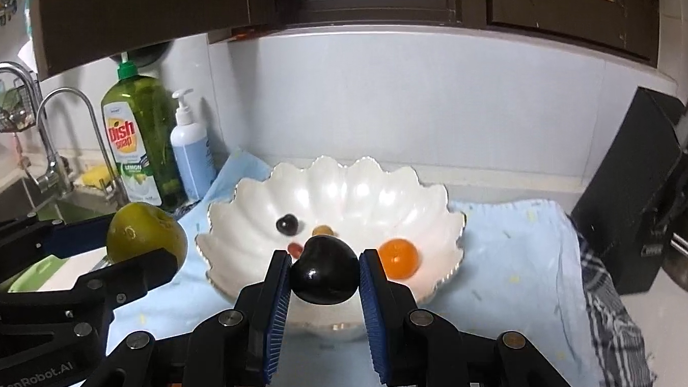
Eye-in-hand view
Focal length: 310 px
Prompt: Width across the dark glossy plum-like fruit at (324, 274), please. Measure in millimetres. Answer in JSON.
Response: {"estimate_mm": 25}

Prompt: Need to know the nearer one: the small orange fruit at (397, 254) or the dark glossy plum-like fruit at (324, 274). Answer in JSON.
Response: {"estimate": "dark glossy plum-like fruit"}

